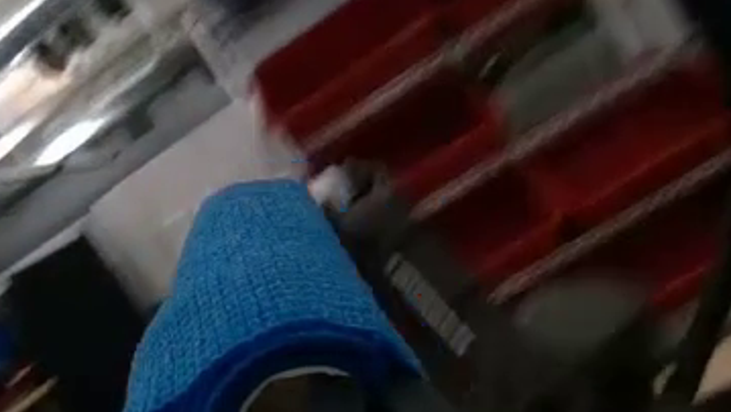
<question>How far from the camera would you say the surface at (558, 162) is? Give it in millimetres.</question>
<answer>2034 mm</answer>
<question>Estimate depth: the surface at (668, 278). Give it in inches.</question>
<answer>72.9 in</answer>
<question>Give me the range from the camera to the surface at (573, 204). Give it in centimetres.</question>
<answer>187.4 cm</answer>
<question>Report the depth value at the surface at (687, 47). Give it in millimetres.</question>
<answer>1982 mm</answer>
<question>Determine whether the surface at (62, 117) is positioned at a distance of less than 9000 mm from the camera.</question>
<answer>yes</answer>
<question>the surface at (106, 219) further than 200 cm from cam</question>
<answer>yes</answer>
